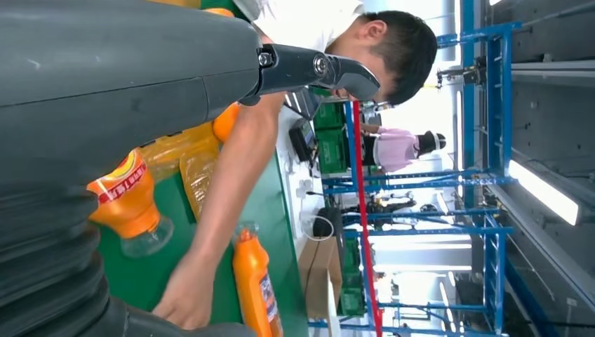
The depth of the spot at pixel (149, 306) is 0.380 meters.
